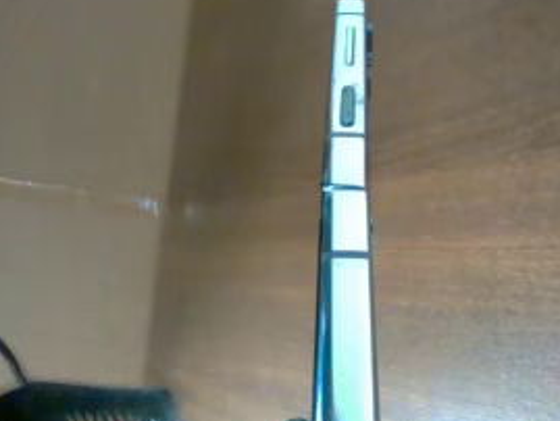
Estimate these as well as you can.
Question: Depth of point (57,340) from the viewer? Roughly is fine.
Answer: 91 centimeters

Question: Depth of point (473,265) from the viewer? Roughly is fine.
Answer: 44 centimeters

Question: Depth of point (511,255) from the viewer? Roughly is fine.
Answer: 42 centimeters

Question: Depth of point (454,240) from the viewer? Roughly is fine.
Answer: 46 centimeters

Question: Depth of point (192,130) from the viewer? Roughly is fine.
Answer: 95 centimeters

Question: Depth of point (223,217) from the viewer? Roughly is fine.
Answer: 81 centimeters

